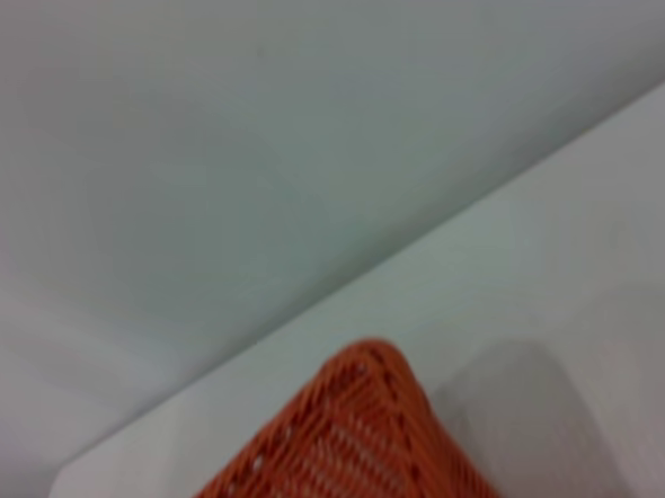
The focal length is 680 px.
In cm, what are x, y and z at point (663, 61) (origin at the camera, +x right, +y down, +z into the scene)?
(17.2, -9.8, 35.9)

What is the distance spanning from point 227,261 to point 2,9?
0.23 m

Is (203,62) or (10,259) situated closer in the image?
(203,62)

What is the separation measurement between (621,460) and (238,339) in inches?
15.32

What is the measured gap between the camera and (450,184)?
0.44 m

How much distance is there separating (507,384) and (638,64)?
182 millimetres

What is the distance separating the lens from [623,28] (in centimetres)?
34.6

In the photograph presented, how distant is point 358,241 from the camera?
1.606 ft

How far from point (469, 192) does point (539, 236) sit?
8.2 centimetres

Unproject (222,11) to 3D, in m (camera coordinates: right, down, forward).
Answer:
(-0.057, -0.122, 0.356)

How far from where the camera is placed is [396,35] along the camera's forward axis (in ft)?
1.17

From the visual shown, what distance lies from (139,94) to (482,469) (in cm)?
27.9

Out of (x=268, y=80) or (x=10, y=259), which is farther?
(x=10, y=259)

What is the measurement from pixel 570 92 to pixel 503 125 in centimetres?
4.0

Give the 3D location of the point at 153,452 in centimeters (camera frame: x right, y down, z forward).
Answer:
(-16.9, 19.2, 64.8)

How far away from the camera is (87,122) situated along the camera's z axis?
422 millimetres

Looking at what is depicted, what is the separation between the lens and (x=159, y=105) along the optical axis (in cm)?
40.7

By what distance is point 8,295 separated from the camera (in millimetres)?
578

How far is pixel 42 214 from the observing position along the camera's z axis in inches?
19.45

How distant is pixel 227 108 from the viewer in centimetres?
40.4
